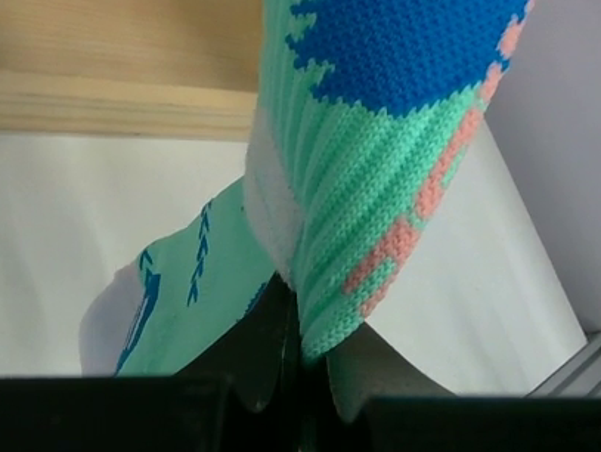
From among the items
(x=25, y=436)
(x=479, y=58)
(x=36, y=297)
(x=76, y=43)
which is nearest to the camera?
(x=25, y=436)

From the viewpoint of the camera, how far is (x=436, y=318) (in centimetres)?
55.7

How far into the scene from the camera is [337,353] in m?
0.091

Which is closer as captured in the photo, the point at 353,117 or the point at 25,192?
the point at 353,117

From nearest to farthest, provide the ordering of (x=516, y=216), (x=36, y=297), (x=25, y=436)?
(x=25, y=436)
(x=36, y=297)
(x=516, y=216)

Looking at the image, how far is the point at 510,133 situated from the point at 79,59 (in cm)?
56.3

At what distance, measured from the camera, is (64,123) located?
0.382 meters

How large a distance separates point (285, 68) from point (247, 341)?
44mm

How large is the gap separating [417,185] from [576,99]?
2.333 ft

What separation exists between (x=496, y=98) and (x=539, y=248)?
8.23 inches

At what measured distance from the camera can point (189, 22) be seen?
491mm

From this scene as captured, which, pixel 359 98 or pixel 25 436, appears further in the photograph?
pixel 359 98

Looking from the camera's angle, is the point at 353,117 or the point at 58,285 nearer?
the point at 353,117

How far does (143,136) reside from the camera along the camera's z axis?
1.419ft

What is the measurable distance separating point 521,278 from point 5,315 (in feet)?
1.780

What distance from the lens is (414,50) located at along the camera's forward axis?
0.075 m

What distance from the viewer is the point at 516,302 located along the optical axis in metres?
0.646

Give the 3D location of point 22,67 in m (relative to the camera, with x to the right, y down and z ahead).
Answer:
(-0.190, -0.109, 0.388)

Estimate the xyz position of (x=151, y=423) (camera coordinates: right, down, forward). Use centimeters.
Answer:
(-0.9, 1.1, 3.4)

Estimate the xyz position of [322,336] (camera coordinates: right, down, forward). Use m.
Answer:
(0.004, 0.018, 0.095)

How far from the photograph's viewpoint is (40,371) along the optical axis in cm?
33.8

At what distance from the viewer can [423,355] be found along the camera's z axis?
0.530 m
